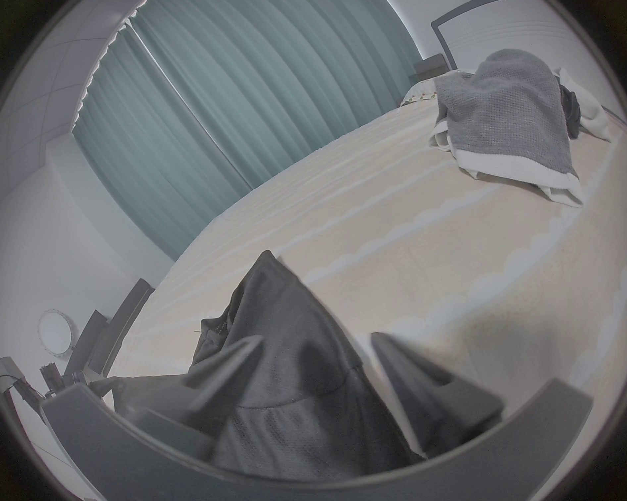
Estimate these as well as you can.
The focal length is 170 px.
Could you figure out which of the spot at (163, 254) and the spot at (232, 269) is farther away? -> The spot at (163, 254)
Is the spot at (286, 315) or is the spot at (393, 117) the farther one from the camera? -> The spot at (393, 117)
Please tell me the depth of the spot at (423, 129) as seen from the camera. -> Approx. 29cm
